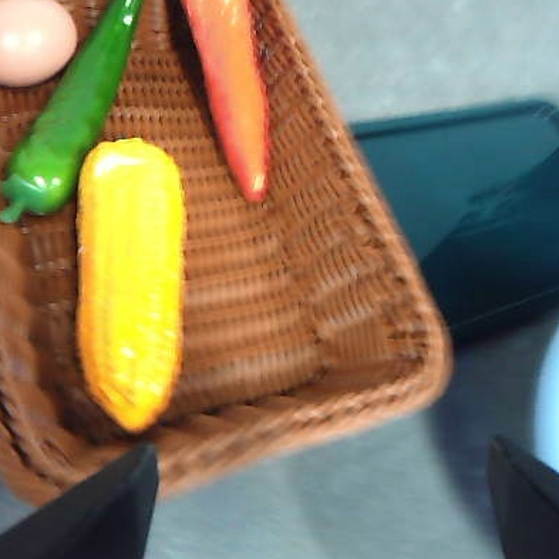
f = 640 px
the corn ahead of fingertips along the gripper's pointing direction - 0.155 m
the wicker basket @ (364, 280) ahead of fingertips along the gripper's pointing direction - 0.208 m
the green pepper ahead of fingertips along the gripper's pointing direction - 0.237 m
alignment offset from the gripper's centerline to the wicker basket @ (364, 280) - Right: 0.019 m, down: 0.034 m
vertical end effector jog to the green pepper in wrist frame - Up: 0.052 m
